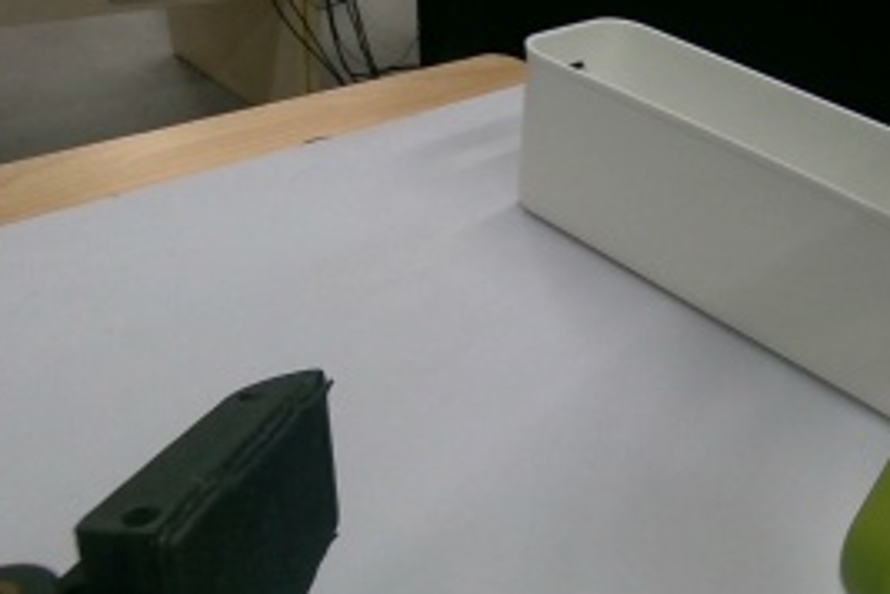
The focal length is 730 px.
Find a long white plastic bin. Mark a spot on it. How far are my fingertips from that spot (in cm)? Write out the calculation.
Where the fingertips would meet: at (615, 411), depth: about 11.4 cm
Long white plastic bin: at (748, 215), depth: about 33.3 cm
Ahead = object depth - fingertip depth = 33.3 - 11.4 = 21.9 cm
Right of the fingertips: about 8.0 cm
Down from the fingertips: about -7.6 cm
Total distance = sqrt(ahead^2 + right^2 + down^2) = sqrt(21.9^2 + 8.0^2 + (-7.6)^2) = 24.5 cm
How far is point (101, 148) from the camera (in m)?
0.445
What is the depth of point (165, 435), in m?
0.271
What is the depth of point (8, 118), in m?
1.543
